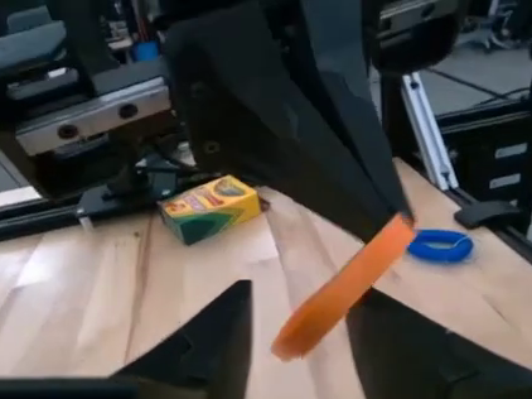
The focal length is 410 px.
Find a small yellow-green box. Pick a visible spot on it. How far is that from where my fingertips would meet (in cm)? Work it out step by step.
Where the fingertips would meet: at (302, 302), depth: about 11.0 cm
Small yellow-green box: at (219, 203), depth: about 45.2 cm
Ahead = object depth - fingertip depth = 45.2 - 11.0 = 34.2 cm
Right of the fingertips: about -5.9 cm
Down from the fingertips: about -4.9 cm
Total distance = sqrt(ahead^2 + right^2 + down^2) = sqrt(34.2^2 + (-5.9)^2 + (-4.9)^2) = 35.0 cm
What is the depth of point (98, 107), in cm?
13.1
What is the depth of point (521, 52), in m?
3.509
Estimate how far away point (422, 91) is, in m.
0.489
